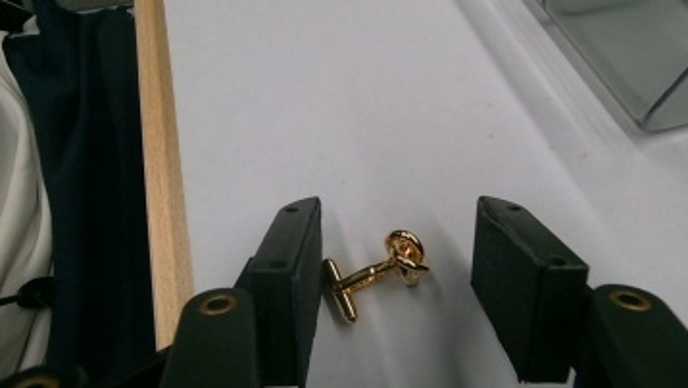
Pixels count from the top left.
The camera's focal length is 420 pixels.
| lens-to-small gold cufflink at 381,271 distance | 105 mm |
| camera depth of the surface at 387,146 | 132 mm |
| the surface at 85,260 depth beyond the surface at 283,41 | 27 mm |
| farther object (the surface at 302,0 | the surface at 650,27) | the surface at 302,0 |
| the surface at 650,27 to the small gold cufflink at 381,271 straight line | 99 mm |
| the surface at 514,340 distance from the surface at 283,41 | 132 mm |
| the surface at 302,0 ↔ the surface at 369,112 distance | 65 mm |
